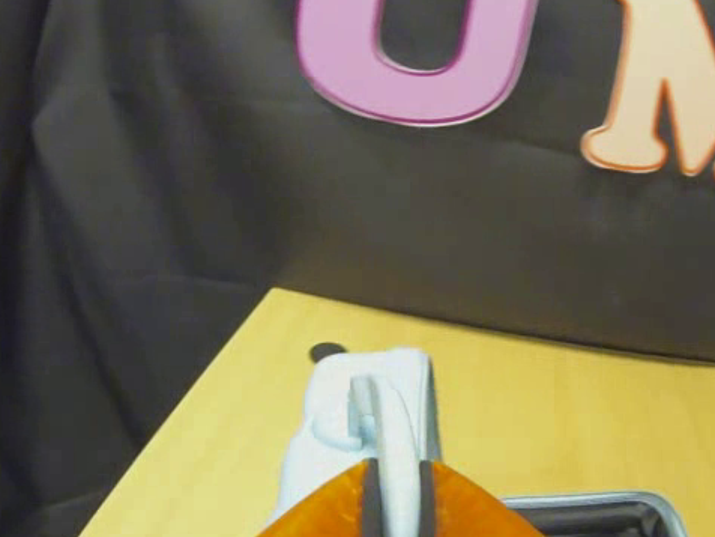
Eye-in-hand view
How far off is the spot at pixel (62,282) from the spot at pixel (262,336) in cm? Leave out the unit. 41.5
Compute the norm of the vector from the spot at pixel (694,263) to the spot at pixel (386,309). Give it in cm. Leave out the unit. 47.1
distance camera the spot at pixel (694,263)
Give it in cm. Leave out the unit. 56.1
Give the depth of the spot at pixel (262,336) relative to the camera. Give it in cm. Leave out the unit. 66.1
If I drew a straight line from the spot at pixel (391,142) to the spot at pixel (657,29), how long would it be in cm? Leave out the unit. 37.0
